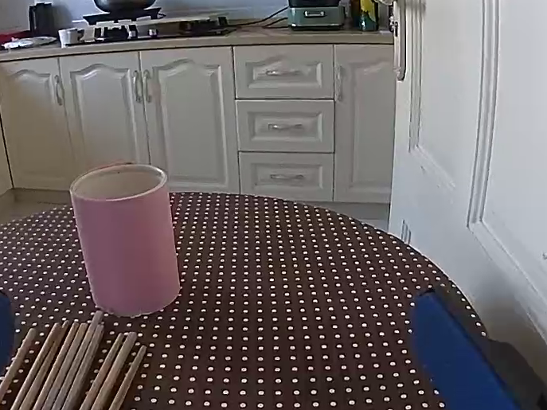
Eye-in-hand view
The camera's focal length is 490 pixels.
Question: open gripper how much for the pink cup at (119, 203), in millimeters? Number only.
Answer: 74

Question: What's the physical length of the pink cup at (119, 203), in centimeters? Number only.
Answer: 13

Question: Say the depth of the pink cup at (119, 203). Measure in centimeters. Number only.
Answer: 36

